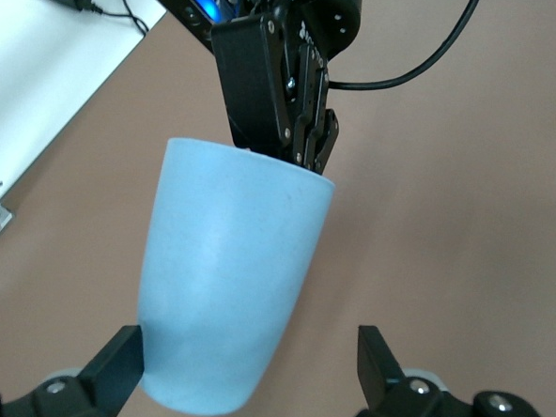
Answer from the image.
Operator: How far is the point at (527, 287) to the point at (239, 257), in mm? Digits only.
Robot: 573
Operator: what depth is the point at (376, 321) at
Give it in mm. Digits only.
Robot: 528
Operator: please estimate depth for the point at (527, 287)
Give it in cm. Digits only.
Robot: 55
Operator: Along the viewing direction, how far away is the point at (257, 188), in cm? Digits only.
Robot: 14
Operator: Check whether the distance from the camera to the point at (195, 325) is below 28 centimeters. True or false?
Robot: true
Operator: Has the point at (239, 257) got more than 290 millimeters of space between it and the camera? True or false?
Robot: false
